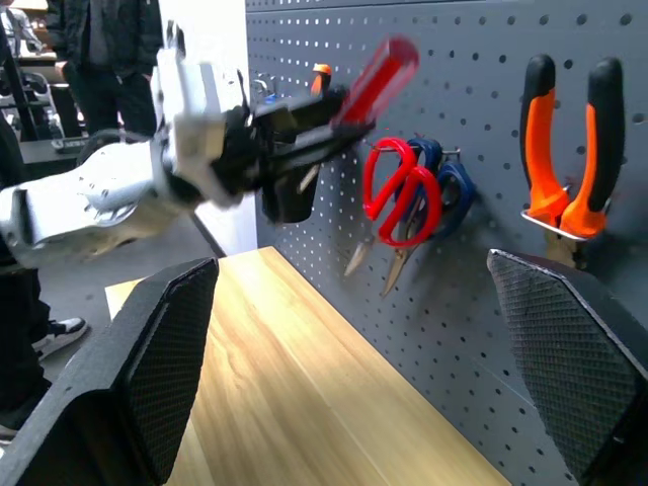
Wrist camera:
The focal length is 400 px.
point (467, 148) depth:
12.7 inches
farther object (point (16, 225) | point (139, 355)):
Point (16, 225)
measured depth of point (201, 471):
14.8 inches
more distant: point (468, 41) or point (379, 278):
Point (379, 278)
